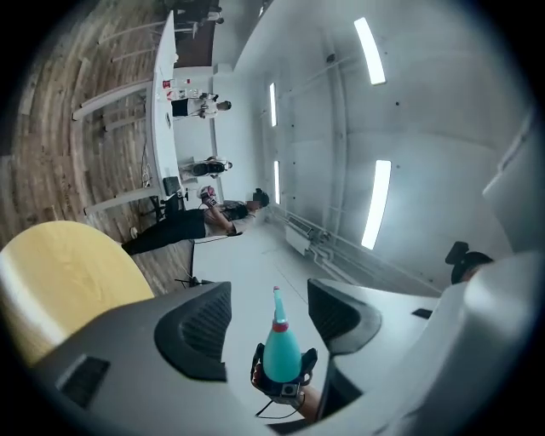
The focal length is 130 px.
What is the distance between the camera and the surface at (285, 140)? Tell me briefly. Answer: The depth is 3.60 m.
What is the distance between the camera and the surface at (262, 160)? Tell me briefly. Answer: The depth is 4.82 m.
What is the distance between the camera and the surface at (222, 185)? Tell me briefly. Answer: The depth is 4.42 m.
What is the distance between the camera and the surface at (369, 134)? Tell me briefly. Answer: The depth is 1.88 m.
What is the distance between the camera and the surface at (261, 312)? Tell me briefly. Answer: The depth is 2.21 m.
